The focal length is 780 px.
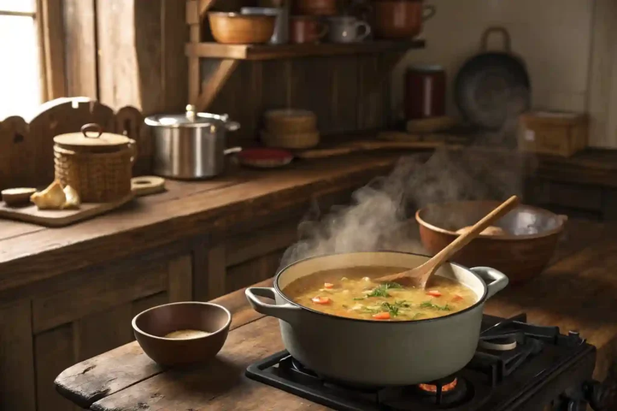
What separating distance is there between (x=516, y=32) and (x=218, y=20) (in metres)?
1.50

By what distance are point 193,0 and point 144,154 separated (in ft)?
1.93

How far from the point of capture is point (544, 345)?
4.35 ft

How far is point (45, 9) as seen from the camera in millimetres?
2650

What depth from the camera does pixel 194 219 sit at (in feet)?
7.32

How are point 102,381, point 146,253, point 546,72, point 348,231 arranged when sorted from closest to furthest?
point 102,381 < point 348,231 < point 146,253 < point 546,72

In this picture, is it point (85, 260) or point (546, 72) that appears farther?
point (546, 72)

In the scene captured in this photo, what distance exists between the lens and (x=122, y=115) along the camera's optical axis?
2.60 meters

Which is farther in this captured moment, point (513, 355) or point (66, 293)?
point (66, 293)

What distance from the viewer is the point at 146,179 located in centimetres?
253

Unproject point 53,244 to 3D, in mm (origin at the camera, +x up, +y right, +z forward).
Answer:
(-92, -612, 1867)

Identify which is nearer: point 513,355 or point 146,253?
point 513,355

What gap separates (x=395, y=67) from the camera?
12.7 feet

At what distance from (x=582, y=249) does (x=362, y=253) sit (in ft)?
2.83

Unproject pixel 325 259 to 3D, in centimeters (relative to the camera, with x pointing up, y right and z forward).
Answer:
(-9, 3, 134)

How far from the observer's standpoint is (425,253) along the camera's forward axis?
179 cm

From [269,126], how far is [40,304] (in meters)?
1.41

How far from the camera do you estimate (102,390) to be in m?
1.15

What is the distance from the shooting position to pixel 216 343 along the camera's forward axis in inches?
49.0

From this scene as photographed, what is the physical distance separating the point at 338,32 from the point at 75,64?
41.2 inches

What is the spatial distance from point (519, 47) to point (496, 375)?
264cm

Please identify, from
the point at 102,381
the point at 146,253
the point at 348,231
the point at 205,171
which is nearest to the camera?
the point at 102,381

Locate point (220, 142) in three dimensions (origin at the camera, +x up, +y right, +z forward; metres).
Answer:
(0.21, -0.30, 2.65)
